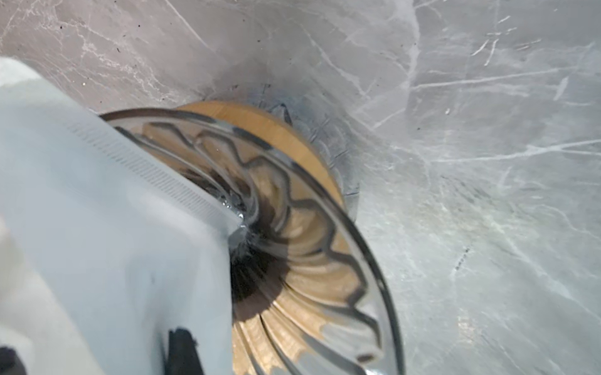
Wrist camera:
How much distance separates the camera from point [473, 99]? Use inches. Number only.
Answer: 9.9
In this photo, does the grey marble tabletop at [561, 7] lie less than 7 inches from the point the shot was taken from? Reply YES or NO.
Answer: NO
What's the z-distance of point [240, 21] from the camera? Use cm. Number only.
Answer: 24.2
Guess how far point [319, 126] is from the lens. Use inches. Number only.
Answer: 10.1
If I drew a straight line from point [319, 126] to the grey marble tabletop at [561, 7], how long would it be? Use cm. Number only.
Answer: 12.4
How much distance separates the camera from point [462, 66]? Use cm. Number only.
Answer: 24.7
